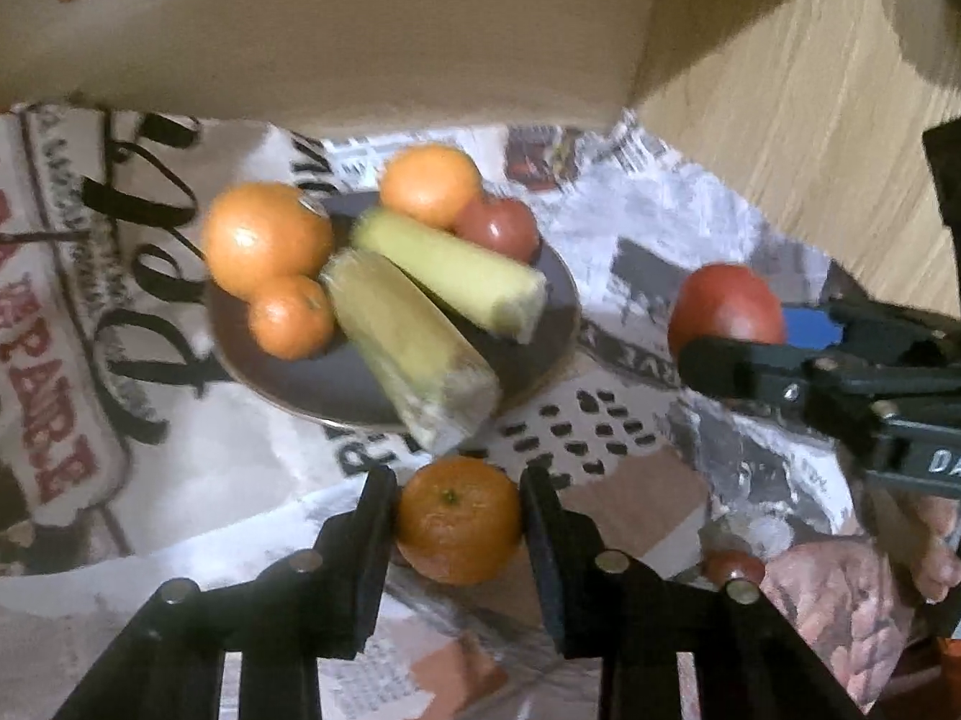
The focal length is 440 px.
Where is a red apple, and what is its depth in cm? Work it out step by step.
Position in the image: (502, 224)
Opposite edges: (463, 209), (539, 239)
Size in pixels = sqrt((539 - 463)^2 + (239 - 209)^2) = 82 px
True size: about 4.5 cm
Distance from the camera = focal length * true size / size in pixels = 440 * 4.5 / 82 = 24.1 cm
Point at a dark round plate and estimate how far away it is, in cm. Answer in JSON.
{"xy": [334, 386], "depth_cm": 18.3}
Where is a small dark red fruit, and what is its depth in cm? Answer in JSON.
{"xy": [721, 298], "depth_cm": 12.4}
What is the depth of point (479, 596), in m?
0.139
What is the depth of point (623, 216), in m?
0.347
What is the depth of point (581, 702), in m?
0.111
